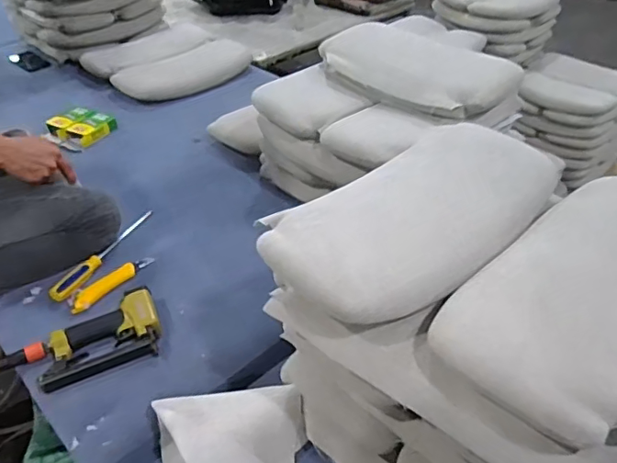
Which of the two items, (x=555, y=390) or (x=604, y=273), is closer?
(x=555, y=390)

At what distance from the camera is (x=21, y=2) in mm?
1783

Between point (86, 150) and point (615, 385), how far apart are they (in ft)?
4.352

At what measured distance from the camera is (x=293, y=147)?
1101 millimetres

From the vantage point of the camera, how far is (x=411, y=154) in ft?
2.570

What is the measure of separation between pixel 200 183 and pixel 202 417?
648mm

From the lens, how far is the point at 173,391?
2.688 feet

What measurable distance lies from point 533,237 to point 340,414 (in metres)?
0.343

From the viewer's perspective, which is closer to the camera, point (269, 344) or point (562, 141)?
point (269, 344)

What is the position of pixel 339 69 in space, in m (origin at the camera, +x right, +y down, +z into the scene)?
(0.069, -0.363, 1.171)

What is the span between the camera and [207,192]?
1219 millimetres

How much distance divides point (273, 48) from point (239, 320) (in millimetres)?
2126

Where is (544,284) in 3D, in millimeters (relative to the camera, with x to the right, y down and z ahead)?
(253, 57, 561)

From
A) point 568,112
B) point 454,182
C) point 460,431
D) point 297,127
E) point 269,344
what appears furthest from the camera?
point 568,112

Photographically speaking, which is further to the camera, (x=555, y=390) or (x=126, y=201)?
(x=126, y=201)

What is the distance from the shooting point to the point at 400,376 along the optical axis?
56.6cm

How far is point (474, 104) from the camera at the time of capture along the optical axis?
984 mm

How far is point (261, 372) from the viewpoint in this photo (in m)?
0.882

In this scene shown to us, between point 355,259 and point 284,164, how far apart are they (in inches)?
22.92

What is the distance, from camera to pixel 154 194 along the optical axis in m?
1.237

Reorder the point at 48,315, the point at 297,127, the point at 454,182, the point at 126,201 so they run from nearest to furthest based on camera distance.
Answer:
the point at 454,182 < the point at 48,315 < the point at 297,127 < the point at 126,201

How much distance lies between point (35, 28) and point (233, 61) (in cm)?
71.3

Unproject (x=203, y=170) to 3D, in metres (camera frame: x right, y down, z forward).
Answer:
(-0.260, -0.151, 1.294)
